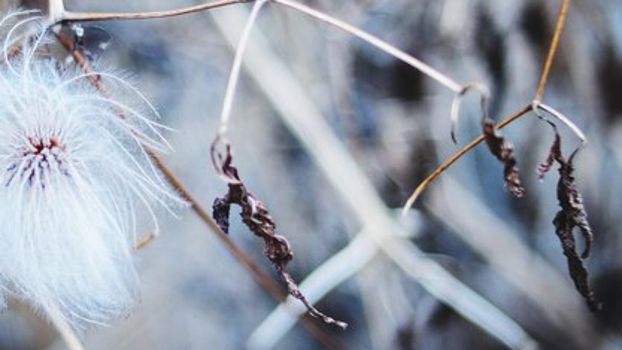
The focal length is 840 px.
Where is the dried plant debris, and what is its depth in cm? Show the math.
Pixel: (570, 219)
Endpoints: (551, 124), (592, 310)
Apparent size = √((592 - 551)² + (310 - 124)²) = 190 px
Actual size ≈ 2.6 cm
Depth = focal length × actual size / apparent size = 840 × 2.6 / 190 = 11.5 cm
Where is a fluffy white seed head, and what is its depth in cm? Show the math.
Pixel: (54, 177)
Endpoints: (9, 17), (93, 320)
Apparent size = √((93 - 9)² + (320 - 17)²) = 314 px
Actual size ≈ 4.9 cm
Depth = focal length × actual size / apparent size = 840 × 4.9 / 314 = 13.1 cm
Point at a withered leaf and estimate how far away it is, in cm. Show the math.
Pixel: (261, 231)
Endpoints: (220, 167), (342, 328)
Apparent size = √((342 - 220)² + (328 - 167)²) = 202 px
Actual size ≈ 2.7 cm
Depth = focal length × actual size / apparent size = 840 × 2.7 / 202 = 11.2 cm
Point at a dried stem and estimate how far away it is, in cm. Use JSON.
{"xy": [221, 236], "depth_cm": 14.6}
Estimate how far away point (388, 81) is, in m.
0.209
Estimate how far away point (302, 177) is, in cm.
21.6
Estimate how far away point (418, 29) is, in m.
0.206
